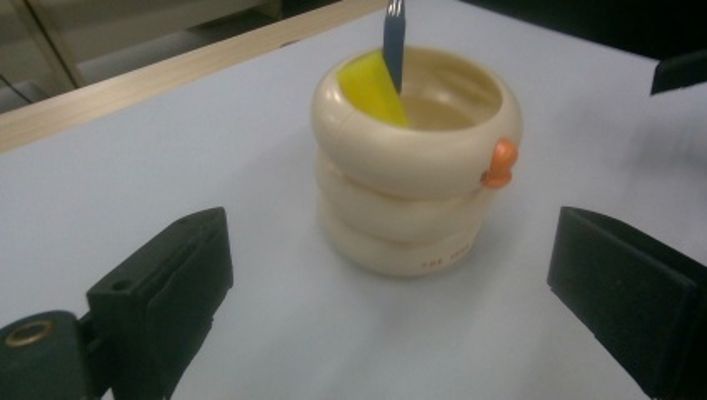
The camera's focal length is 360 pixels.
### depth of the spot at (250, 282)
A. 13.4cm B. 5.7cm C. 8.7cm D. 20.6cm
D

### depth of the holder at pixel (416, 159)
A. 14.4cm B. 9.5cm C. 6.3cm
A

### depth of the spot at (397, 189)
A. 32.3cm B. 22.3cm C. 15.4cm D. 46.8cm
C

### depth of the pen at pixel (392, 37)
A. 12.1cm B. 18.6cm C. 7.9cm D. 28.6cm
B

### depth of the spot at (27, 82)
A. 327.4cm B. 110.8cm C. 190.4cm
B

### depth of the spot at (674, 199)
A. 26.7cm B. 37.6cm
A

